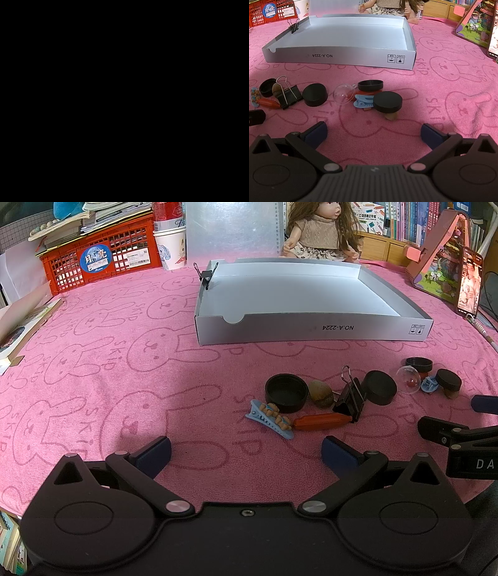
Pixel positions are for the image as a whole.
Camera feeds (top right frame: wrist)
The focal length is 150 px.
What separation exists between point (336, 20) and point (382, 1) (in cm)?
18.6

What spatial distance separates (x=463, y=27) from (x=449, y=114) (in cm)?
34.5

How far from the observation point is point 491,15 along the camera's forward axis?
27.4cm

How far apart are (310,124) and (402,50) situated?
16.4 centimetres

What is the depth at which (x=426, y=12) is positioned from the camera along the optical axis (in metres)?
0.487

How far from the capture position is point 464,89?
20.9cm

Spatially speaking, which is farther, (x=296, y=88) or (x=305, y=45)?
(x=305, y=45)

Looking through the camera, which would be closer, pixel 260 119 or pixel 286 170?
pixel 286 170

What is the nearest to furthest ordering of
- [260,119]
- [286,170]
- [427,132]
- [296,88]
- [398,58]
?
[286,170]
[427,132]
[260,119]
[296,88]
[398,58]

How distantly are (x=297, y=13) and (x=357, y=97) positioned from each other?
20.92 inches

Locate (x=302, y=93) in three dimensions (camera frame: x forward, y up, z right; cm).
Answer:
(19.5, 1.0, -10.2)

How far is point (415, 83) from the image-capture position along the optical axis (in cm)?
21.6

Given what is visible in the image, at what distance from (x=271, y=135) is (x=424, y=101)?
200 mm

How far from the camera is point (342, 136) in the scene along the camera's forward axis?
154 millimetres

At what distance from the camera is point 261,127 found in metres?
0.150

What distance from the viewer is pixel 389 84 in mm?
212

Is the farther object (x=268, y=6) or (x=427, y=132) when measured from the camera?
(x=268, y=6)

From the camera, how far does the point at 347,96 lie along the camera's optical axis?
0.602 ft

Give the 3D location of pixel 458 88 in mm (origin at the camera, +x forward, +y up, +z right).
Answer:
(210, 17, 137)

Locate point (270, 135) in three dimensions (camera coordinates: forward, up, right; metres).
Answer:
(0.145, -0.044, -0.124)

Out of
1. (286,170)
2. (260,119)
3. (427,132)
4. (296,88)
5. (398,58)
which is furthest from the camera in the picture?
(398,58)

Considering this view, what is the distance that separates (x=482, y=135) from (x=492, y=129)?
0.394 feet

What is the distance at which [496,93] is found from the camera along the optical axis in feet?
0.664
